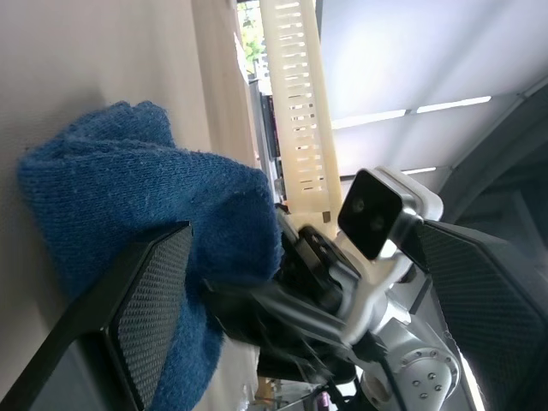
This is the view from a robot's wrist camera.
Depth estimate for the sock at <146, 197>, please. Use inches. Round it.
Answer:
Approximately 3 in.
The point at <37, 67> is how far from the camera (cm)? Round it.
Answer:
9 cm from the camera.
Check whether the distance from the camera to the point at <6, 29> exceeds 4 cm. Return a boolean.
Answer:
true
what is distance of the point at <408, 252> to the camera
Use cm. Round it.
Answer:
It's roughly 16 cm from the lens.
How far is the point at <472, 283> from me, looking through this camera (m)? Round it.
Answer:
Its depth is about 0.07 m.
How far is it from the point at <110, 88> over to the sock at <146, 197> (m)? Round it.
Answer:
Just about 0.06 m.
